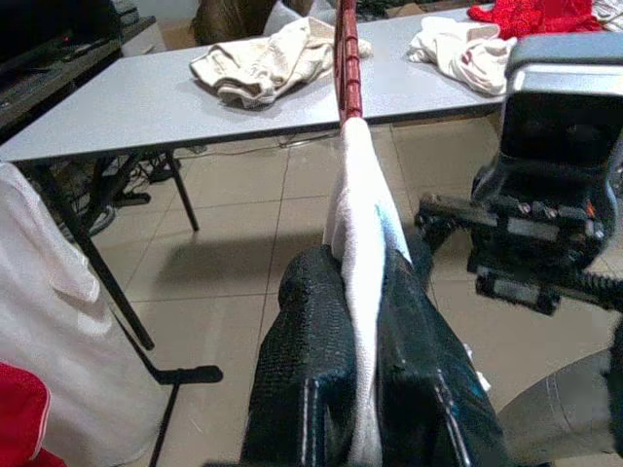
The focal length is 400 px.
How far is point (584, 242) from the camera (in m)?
0.148
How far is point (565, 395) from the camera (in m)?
0.444
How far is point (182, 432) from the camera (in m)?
1.013
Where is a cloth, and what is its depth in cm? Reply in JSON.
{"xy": [61, 335], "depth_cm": 74.6}
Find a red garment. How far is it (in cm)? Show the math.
Pixel: (520, 18)
Edges: (474, 19), (596, 19)
Apparent size = 596 - 474 = 122 px
Actual size ≈ 31.0 cm
Distance from the camera = focal length * actual size / apparent size = 400 * 31.0 / 122 = 101.6 cm
